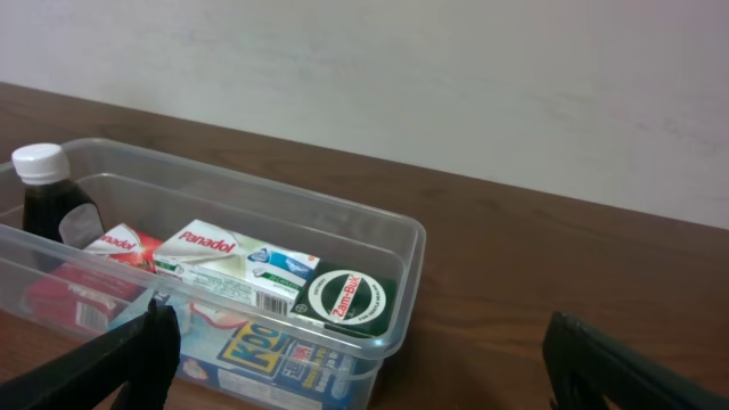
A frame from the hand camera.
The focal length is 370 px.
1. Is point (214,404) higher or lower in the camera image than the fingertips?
Point (214,404) is lower in the camera image.
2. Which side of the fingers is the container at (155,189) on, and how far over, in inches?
Probably 7.4 in left.
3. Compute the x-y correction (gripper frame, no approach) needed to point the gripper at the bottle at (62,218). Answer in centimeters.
Move 23.4 cm left and 5.7 cm down.
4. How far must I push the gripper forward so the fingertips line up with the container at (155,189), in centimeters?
The container at (155,189) is 23.4 cm ahead.
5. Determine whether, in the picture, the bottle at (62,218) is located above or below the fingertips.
In the picture, the bottle at (62,218) is above the fingertips.
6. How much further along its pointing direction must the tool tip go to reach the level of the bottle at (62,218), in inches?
Around 7.1 in to go.
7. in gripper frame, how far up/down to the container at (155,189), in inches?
Move the gripper 2.2 in down.
